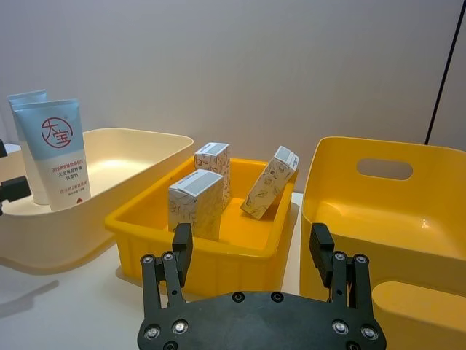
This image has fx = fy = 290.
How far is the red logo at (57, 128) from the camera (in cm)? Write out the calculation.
Physical size ~ 3.8 cm
Edge pixels: (57, 117), (57, 147)
Apparent size = 147 - 117 = 30 px
Distance = focal length * physical size / apparent size = 290 * 3.8 / 30 = 36.7 cm
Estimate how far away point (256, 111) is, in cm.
51.1
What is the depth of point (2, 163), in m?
0.455
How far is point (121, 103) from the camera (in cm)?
61.1
